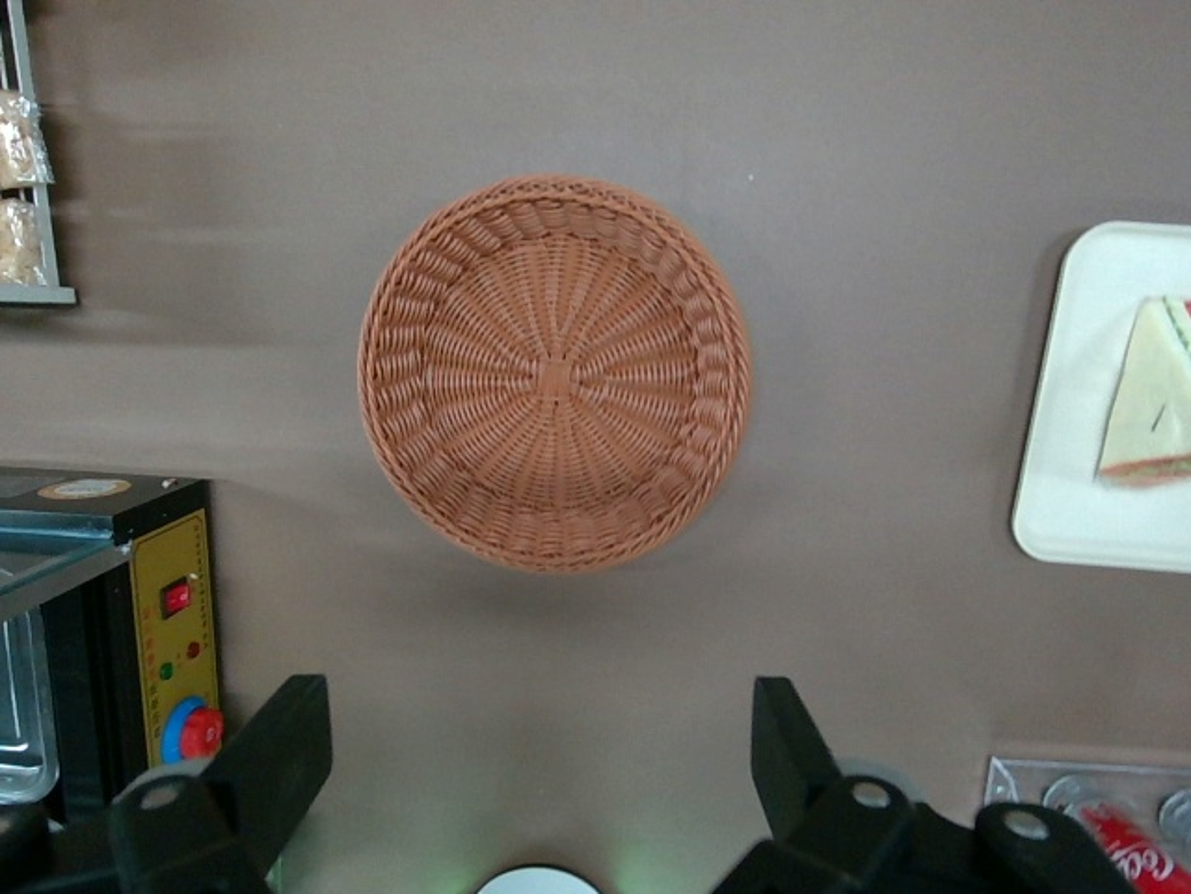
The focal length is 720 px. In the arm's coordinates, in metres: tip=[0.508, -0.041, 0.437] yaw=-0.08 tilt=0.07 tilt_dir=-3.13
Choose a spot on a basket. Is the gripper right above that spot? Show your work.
Basket: pixel (555, 373)
Going straight down, the gripper lands at: (617, 430)
Gap right in the picture: about -0.049 m
Gap up in the picture: about 0.046 m
Picture right, in the arm's axes = (cos(yaw), sin(yaw)) = (cos(-0.08), sin(-0.08)) = (0.997, -0.080)
Picture up, in the arm's axes = (-sin(yaw), cos(yaw)) = (0.080, 0.997)
Move = gap right * picture right + gap up * picture up = -0.049 * (0.997, -0.080) + 0.046 * (0.080, 0.997) = (-0.045, 0.050) m
New position = tip + move = (0.508, -0.041) + (-0.045, 0.050) = (0.463, 0.009) m
Distance to move = sqrt((-0.045)^2 + 0.050^2) = 0.067 m
Lined up (within 0.02 m)? 0.067 >= 0.02, so no
